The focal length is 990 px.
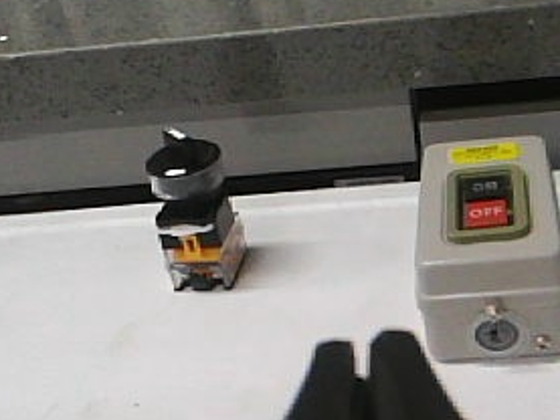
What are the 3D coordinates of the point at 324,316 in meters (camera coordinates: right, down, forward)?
(0.020, 0.047, 0.442)

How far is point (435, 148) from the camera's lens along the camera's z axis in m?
0.449

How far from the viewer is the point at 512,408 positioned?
1.212 feet

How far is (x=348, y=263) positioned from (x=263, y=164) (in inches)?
3.97

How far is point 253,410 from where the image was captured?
1.306 feet

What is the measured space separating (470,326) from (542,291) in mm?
32

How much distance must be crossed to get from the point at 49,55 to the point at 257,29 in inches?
4.28

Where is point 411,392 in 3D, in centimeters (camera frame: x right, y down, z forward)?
(1.3, 1.8, 9.7)

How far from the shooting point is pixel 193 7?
548 mm

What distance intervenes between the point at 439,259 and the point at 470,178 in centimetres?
5.6

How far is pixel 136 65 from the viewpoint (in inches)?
20.15

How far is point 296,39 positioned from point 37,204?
0.191 meters

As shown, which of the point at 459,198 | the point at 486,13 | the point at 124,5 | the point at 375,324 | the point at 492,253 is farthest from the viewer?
the point at 124,5

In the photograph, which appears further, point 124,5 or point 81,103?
point 124,5

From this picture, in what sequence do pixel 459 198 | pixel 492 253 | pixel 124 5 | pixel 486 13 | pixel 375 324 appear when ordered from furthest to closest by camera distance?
pixel 124 5 → pixel 486 13 → pixel 375 324 → pixel 459 198 → pixel 492 253

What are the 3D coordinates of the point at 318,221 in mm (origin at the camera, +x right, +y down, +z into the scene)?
(20, 6, 512)

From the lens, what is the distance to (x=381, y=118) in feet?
1.721

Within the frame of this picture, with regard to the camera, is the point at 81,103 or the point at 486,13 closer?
the point at 486,13

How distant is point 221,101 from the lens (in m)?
0.515

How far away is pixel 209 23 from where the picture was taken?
518 millimetres

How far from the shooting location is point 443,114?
0.516m

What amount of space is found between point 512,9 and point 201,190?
17.0 cm

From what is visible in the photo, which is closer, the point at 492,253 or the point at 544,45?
the point at 492,253
